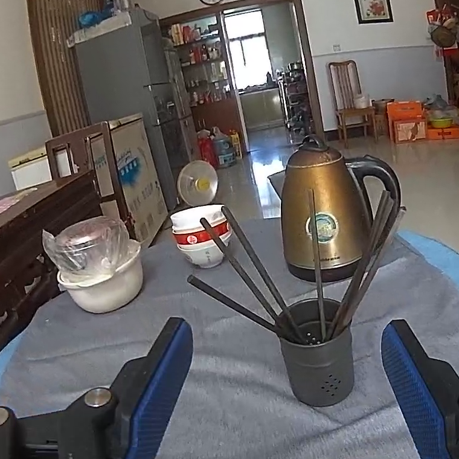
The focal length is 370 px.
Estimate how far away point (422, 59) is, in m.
4.375
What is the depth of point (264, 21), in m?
4.339
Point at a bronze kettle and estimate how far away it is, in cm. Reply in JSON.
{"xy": [342, 206], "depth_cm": 59.8}
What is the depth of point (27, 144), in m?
2.000
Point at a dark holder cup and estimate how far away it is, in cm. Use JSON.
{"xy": [319, 369], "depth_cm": 36.2}
